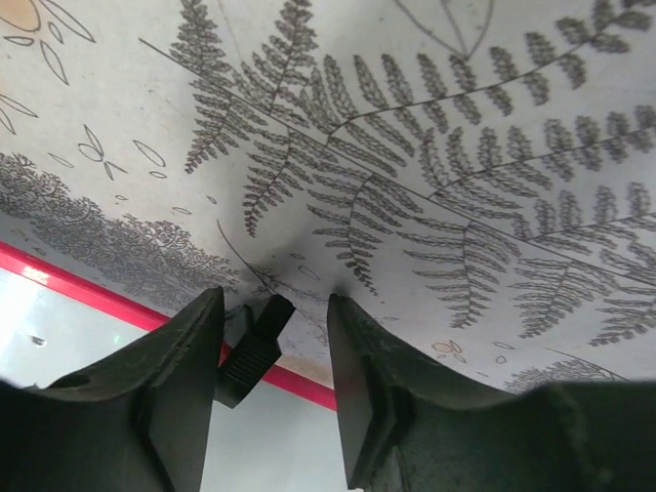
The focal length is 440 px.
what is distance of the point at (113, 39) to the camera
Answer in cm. 8 centimetres
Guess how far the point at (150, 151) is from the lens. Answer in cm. 11 centimetres
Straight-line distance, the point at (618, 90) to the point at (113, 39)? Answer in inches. 3 inches
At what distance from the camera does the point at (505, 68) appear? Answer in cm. 7 centimetres
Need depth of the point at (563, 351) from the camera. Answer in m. 0.14 metres
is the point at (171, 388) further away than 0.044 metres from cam yes
